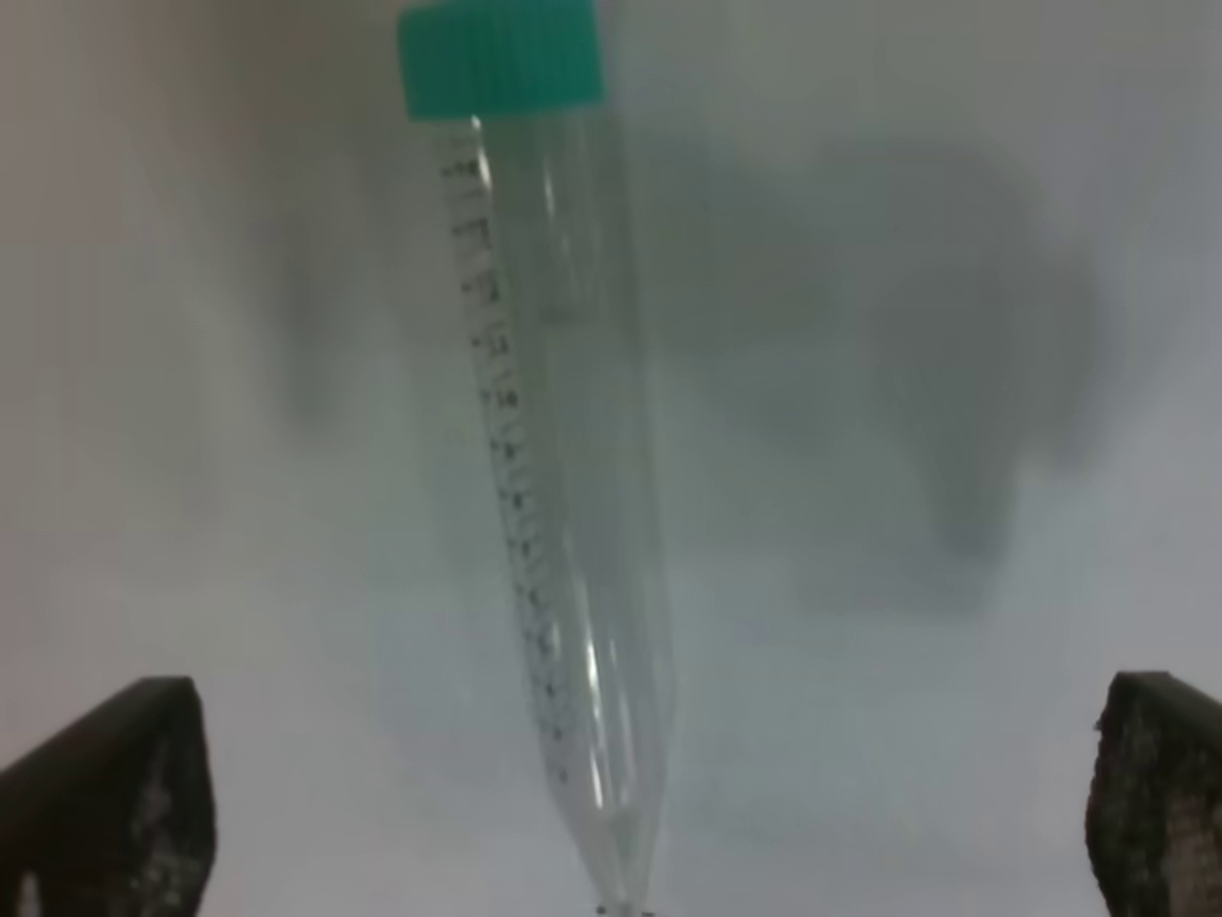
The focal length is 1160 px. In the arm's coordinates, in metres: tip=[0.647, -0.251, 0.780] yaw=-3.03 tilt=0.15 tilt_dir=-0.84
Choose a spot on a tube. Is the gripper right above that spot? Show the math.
Tube: pixel (566, 478)
Where the gripper would land: (649, 602)
Offset right in the picture: about -0.011 m
Offset up in the picture: about 0.017 m
Picture right, in the arm's axes = (cos(yaw), sin(yaw)) = (cos(-3.03), sin(-3.03)) = (-0.994, -0.111)
Picture up, in the arm's axes = (-sin(yaw), cos(yaw)) = (0.111, -0.994)
Move = offset right * picture right + offset up * picture up = -0.011 * (-0.994, -0.111) + 0.017 * (0.111, -0.994) = (0.013, -0.016) m
New position = tip + move = (0.647, -0.251) + (0.013, -0.016) = (0.660, -0.267) m
Length of the move = sqrt(0.013^2 + (-0.016)^2) = 0.021 m
Lined up (within 0.02 m)? 0.021 >= 0.02, so no
